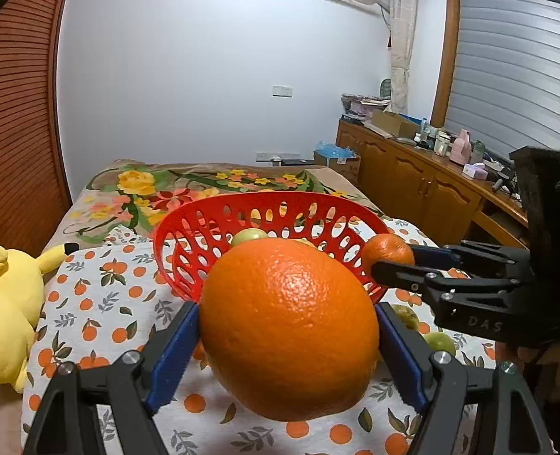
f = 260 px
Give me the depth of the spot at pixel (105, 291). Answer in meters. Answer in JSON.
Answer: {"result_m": 0.28}
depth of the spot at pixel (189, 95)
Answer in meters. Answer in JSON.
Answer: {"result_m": 1.74}
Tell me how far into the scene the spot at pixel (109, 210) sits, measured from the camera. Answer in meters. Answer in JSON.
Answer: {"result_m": 0.87}
